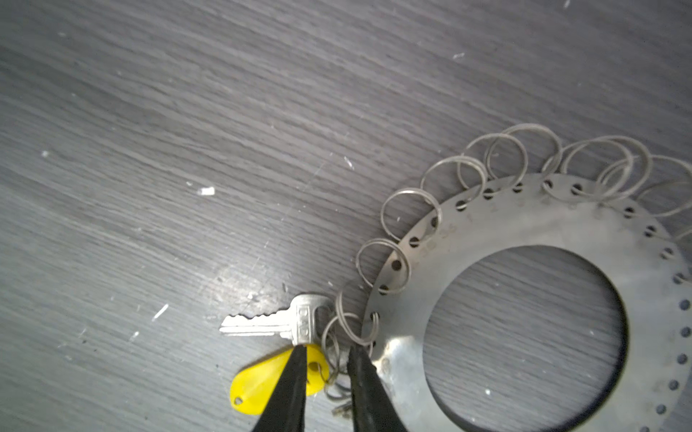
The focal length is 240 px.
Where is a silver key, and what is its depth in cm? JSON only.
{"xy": [292, 323], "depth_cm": 10.9}
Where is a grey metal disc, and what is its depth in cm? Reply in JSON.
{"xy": [522, 218], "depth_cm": 10.1}
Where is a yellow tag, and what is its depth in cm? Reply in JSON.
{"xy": [253, 384], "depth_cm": 11.0}
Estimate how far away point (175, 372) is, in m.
0.11
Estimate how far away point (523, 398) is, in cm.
11.0
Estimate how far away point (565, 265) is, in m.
0.10
